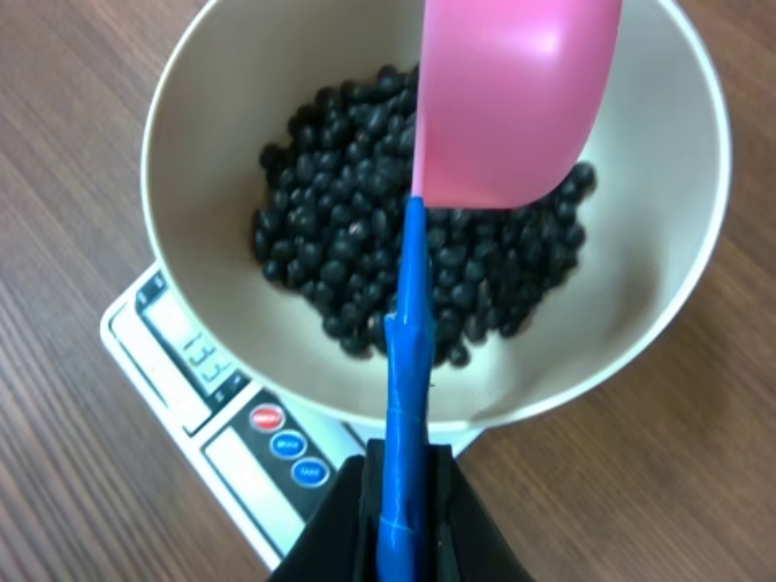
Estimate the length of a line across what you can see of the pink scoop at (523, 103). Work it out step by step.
Real size ≈ 3.8 cm
Edges: (418, 96), (599, 108)
Size in pixels = √((599 − 418)² + (108 − 96)²) = 181 px
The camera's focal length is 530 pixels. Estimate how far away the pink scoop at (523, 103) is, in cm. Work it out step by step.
Distance = focal length × real size / size in pixels = 530 × 3.8 / 181 = 11.1 cm
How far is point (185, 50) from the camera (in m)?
0.163
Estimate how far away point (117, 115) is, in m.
0.281
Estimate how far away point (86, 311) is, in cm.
25.6
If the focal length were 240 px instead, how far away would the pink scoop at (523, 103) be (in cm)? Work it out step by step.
Distance = focal length × real size / size in pixels = 240 × 3.8 / 181 = 5.0 cm
